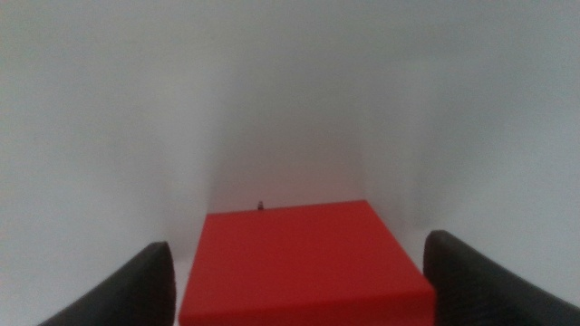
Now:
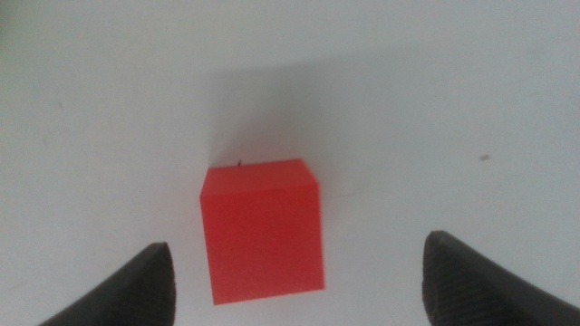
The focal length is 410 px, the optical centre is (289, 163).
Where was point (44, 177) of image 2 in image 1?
out of view
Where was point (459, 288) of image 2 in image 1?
on the gripper
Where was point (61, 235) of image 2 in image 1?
out of view
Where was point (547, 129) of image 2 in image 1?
out of view
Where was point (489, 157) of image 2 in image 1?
out of view
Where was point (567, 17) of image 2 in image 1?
out of view
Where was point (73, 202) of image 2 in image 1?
out of view
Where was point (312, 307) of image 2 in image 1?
out of view
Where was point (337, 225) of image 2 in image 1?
hidden
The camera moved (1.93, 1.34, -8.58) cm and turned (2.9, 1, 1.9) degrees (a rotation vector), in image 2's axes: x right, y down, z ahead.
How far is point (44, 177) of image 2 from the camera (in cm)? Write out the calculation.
In image 1: out of view, so can't triangulate
Depth ≈ 19.4 cm
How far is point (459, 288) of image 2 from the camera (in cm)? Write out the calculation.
In image 1: it moves with the camera, so can't triangulate
Depth ≈ 9.6 cm
